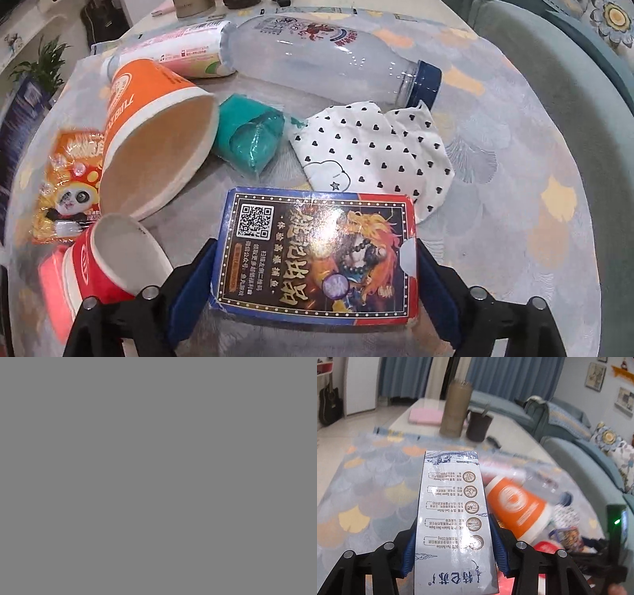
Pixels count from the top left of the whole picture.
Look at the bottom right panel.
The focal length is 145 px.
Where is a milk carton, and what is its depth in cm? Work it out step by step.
Position in the image: (452, 521)
Edges: (415, 526), (489, 521)
Apparent span = √((489 − 415)² + (526 − 521)²) = 74 px
Real span ≈ 5.3 cm
Distance = focal length × real span / apparent span = 145 × 5.3 / 74 = 10.4 cm
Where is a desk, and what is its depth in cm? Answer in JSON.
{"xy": [362, 505], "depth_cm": 19.5}
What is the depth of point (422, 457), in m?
0.32
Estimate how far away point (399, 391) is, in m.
1.73
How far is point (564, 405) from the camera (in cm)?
141.8
